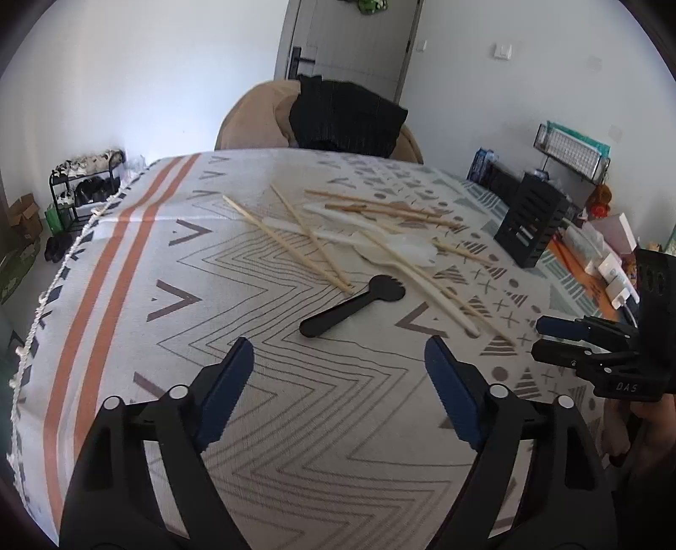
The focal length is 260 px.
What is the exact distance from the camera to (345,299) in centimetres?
20.5

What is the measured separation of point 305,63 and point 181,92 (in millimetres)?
793

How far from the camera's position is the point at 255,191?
12.10 inches

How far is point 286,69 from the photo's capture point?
4.005ft

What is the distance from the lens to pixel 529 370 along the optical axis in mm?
174

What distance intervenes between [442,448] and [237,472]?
12.0 centimetres

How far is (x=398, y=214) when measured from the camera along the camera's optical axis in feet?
1.087

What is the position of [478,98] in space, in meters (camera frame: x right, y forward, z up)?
(0.694, 0.937, 0.851)

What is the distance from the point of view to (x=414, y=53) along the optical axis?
126.7 cm

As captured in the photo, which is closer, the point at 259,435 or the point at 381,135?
the point at 259,435

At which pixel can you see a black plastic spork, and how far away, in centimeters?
[353, 305], 19.7 centimeters

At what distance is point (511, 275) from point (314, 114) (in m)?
0.509

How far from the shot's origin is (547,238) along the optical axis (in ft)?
0.940

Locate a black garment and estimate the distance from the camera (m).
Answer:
(342, 119), 0.547 m

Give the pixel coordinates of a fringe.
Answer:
(46,292)

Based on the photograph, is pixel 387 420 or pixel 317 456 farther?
pixel 387 420

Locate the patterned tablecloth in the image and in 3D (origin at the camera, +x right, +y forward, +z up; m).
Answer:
[169, 321], at (-0.121, 0.156, -0.036)

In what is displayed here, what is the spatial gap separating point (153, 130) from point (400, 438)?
6.255 feet

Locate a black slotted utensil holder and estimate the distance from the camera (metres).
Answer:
(531, 226), 0.291 metres

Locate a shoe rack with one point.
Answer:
(84, 177)

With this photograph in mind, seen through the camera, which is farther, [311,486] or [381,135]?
[381,135]

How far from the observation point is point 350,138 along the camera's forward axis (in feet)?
1.864

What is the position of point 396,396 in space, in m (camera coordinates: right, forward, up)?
(0.037, 0.149, -0.080)
